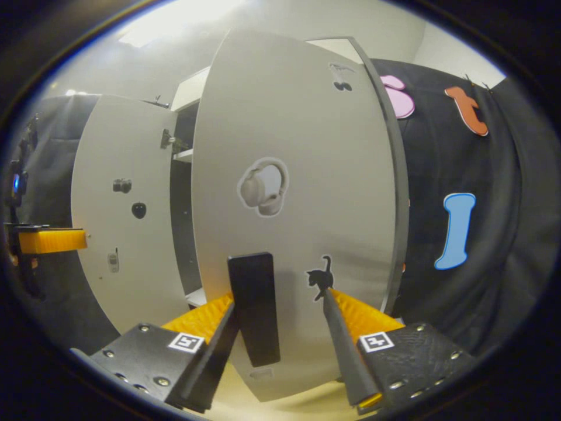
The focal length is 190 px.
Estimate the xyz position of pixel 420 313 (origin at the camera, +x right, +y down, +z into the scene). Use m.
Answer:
(0.576, 0.477, 0.504)

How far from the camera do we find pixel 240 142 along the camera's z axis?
153mm

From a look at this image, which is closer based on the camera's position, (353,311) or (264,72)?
(353,311)

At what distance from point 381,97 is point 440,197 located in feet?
1.48

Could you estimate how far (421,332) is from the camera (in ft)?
0.19

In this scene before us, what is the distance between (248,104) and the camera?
154 mm

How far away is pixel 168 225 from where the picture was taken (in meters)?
0.41

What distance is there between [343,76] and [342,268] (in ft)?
1.01

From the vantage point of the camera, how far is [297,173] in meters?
0.18

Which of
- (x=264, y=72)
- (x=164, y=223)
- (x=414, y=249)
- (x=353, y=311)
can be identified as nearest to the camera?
(x=353, y=311)

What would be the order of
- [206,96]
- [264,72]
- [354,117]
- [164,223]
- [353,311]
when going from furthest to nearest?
[164,223] > [354,117] > [264,72] > [206,96] > [353,311]

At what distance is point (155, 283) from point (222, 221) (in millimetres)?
378

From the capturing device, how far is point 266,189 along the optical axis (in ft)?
0.54

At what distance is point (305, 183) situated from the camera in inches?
7.06

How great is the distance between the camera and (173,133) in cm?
40.9

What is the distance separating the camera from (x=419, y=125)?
446mm

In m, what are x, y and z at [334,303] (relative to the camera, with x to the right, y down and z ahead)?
(0.040, 0.079, 0.121)

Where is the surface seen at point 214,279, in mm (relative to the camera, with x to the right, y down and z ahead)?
(-56, 65, 141)

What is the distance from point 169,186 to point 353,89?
0.47m

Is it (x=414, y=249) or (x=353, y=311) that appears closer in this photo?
(x=353, y=311)

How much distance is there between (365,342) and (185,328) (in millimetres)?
102

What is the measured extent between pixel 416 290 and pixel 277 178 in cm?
71.4

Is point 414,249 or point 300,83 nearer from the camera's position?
point 300,83
